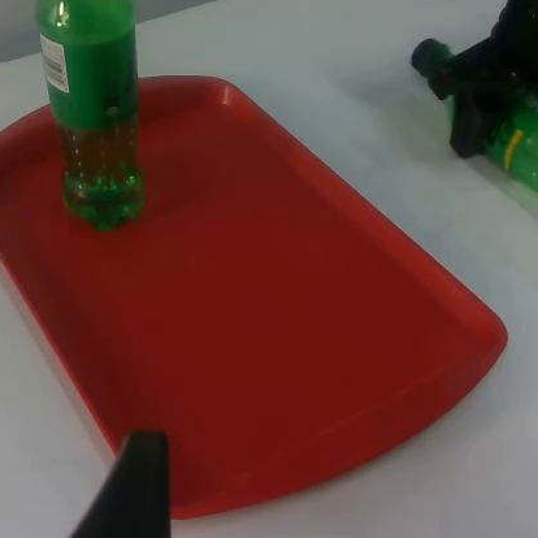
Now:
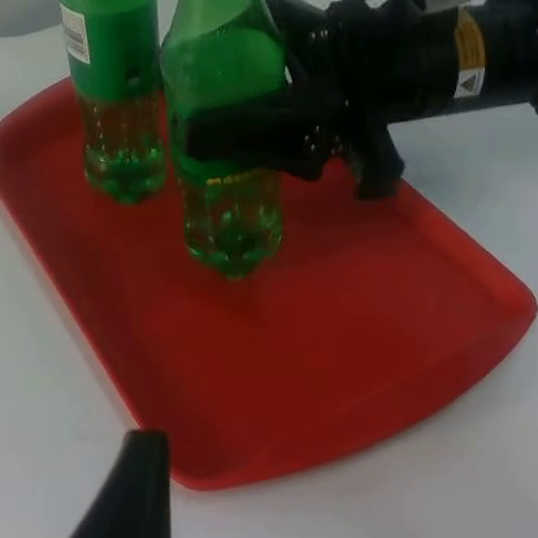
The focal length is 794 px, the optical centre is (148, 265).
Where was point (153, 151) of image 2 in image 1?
[131, 178]
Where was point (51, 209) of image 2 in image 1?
[29, 236]
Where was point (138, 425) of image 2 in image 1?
[112, 451]
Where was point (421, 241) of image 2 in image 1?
[395, 268]
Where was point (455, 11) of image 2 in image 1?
moved
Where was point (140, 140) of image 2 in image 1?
[119, 168]
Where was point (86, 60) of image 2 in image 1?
[65, 89]
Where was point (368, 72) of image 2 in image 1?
moved
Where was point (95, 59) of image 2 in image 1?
[74, 88]
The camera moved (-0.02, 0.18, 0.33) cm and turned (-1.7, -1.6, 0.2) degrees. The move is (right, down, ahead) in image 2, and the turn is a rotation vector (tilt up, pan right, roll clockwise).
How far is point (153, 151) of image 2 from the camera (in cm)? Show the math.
Match in image 1: (131, 178)
Lens distortion: small
Corrected for the turn = (131, 178) rotated by (1.7, 1.6, -0.2) degrees = (153, 154)
Shift in y = 154 - 151 = 3 px, too small to triangulate
Depth ≈ 56.8 cm
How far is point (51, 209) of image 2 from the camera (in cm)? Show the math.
Match in image 1: (29, 236)
Lens distortion: small
Corrected for the turn = (29, 236) rotated by (1.7, 1.6, -0.2) degrees = (51, 213)
Shift in y = 213 - 209 = 4 px, too small to triangulate
Depth ≈ 58.8 cm
